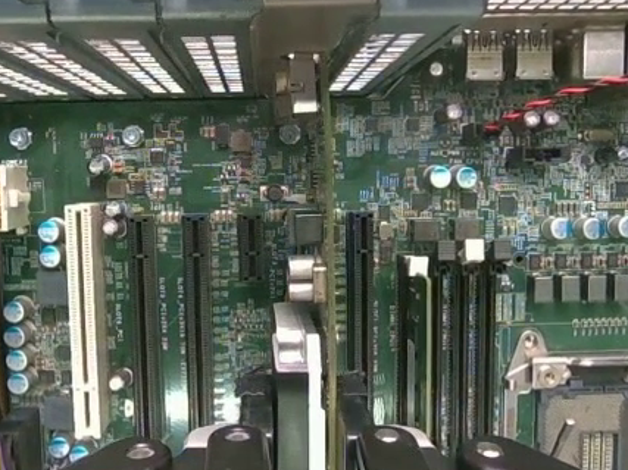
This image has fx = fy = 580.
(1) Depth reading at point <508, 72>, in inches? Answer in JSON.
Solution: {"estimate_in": 8.3}
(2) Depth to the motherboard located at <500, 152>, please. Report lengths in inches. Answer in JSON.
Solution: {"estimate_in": 8.8}
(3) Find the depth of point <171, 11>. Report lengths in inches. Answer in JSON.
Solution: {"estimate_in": 4.1}
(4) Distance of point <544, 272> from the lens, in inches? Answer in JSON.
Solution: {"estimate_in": 9.1}
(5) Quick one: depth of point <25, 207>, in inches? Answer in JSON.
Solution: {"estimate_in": 8.1}
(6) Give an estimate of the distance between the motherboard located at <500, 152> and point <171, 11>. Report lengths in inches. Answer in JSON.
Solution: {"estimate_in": 6.1}
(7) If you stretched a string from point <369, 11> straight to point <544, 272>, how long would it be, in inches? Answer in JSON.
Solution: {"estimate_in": 6.1}
